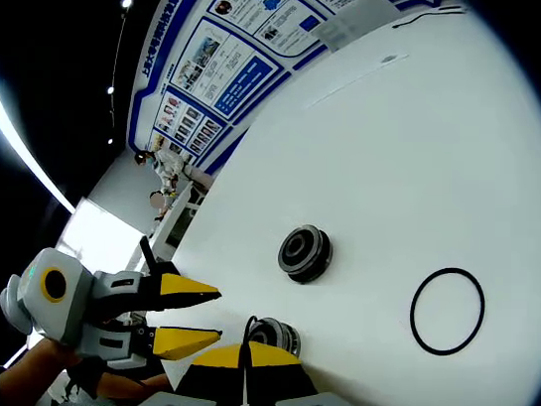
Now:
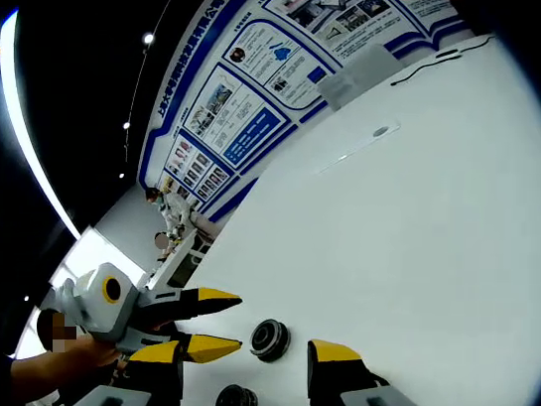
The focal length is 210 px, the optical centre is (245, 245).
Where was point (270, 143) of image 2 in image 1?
[263, 91]
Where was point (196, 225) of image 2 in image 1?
[191, 178]
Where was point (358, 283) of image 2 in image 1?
[404, 175]
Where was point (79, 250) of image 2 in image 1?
[75, 224]
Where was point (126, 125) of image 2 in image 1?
[110, 90]
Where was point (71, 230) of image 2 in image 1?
[65, 205]
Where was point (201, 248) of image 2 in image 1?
[198, 201]
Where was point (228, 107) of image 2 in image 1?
[217, 59]
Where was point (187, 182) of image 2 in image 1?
[178, 138]
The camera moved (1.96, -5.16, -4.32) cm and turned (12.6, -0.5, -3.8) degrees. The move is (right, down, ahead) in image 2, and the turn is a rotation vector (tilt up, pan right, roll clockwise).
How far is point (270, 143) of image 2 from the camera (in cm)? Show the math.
In image 1: (263, 91)
Lens distortion: too large to triangulate
Depth by eye: about 223.3 cm
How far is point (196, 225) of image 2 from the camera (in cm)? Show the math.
In image 1: (191, 178)
Lens distortion: small
With the camera's turn undone = (191, 178) rotated by (-12.6, 0.5, 3.8) degrees = (198, 223)
Disparity in x = 198 - 196 = 2 px, too small to triangulate
Depth by eye: about 230.9 cm
